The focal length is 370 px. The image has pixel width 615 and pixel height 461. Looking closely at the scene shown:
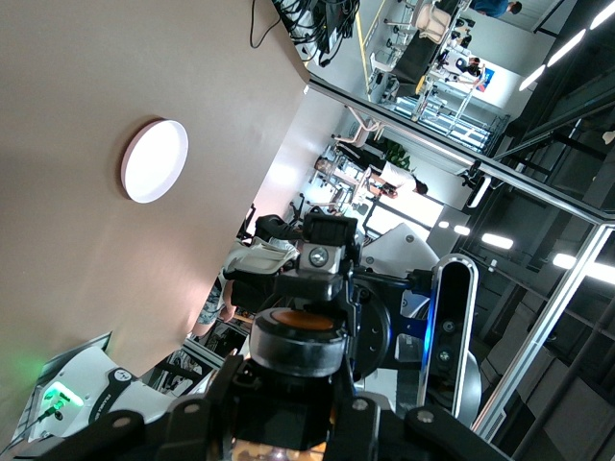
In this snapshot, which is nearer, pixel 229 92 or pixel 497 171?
pixel 229 92

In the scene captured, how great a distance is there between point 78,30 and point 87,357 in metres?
0.67

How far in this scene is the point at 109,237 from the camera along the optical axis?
749mm

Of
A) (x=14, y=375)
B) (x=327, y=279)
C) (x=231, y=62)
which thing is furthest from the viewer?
(x=231, y=62)

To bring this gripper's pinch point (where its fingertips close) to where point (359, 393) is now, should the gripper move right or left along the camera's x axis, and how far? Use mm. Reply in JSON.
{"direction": "right", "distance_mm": 28}

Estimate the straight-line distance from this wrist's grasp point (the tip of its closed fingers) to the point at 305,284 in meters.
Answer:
0.04

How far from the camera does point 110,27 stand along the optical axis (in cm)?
52.7

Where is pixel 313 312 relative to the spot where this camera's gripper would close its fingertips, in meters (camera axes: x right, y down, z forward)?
(0.012, -0.021, 0.034)

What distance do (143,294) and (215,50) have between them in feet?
2.10

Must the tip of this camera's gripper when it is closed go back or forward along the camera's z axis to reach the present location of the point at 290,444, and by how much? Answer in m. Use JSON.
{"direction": "back", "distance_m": 0.037}

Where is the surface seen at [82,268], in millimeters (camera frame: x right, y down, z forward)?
(-443, 66, 716)

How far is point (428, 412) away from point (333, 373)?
0.04m

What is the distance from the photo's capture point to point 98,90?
559 millimetres

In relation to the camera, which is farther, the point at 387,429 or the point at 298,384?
the point at 298,384

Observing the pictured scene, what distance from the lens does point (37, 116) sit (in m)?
0.49

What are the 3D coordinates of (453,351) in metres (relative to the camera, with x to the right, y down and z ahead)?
(0.089, 0.074, 0.233)

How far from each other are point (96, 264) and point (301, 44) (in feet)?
2.88

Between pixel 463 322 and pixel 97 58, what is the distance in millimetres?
590

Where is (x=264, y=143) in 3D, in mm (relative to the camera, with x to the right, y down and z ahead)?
(-159, -315, 1287)

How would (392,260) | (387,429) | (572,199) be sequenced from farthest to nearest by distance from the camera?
(572,199) → (392,260) → (387,429)

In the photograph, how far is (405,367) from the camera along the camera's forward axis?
0.25 m

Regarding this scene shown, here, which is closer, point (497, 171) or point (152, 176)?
point (152, 176)

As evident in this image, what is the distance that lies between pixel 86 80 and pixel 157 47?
147 mm

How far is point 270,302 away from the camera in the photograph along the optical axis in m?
0.21

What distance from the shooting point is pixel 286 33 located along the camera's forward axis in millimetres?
1044

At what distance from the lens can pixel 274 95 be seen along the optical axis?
117.2cm

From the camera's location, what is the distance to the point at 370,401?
120mm
